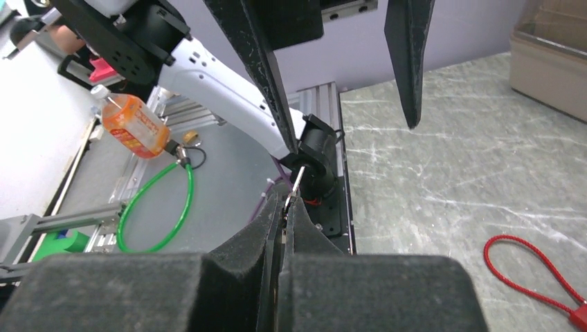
how much behind pixel column 562, row 161 is pixel column 21, row 161
[A] 3.439 metres
[B] 1.633 metres
B
Which is the more distant of pixel column 130, row 206 and pixel column 279, row 213?
[A] pixel column 130, row 206
[B] pixel column 279, row 213
A
Which one is closer to the lens, pixel column 75, row 57 or pixel column 353, row 201, in this image?
[A] pixel column 75, row 57
[B] pixel column 353, row 201
B
What's the camera depth reading for pixel column 533, row 231?
[A] 1.296 metres
[B] 0.398 metres
[C] 0.875 metres
[D] 0.590 metres
B
